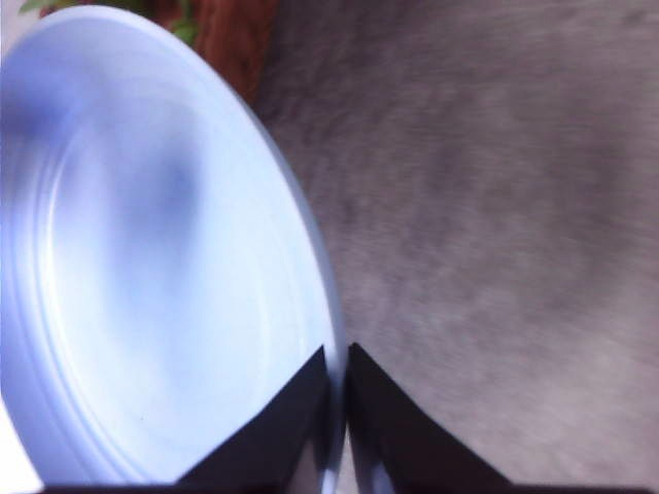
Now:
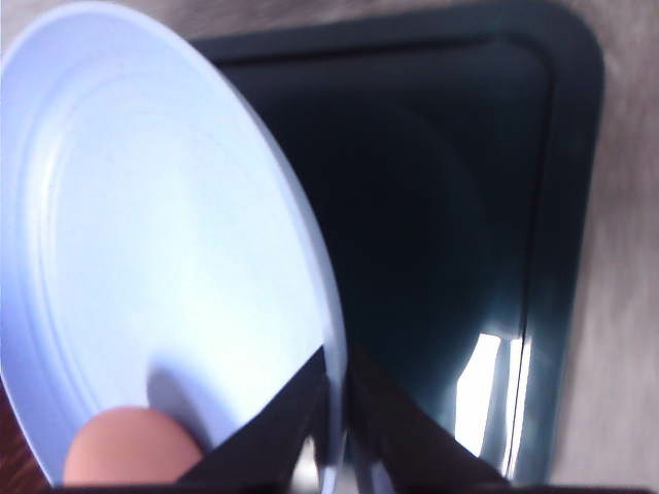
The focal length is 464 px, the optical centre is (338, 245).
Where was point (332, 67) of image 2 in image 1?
out of view
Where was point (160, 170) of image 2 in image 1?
out of view
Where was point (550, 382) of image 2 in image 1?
out of view
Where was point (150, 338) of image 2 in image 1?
out of view
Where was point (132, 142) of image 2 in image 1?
out of view
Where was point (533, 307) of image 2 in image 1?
out of view
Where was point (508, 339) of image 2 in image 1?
out of view
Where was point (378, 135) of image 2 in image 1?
out of view
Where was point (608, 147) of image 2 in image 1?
out of view
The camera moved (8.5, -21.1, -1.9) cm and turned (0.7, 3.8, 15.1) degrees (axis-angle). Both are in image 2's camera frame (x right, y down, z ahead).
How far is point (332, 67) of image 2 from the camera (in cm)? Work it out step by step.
Same point in image 1: out of view, so can't triangulate
Depth by eye ≈ 16.2 cm
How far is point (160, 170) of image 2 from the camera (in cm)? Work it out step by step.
Same point in image 1: out of view, so can't triangulate
Depth by eye ≈ 16.0 cm
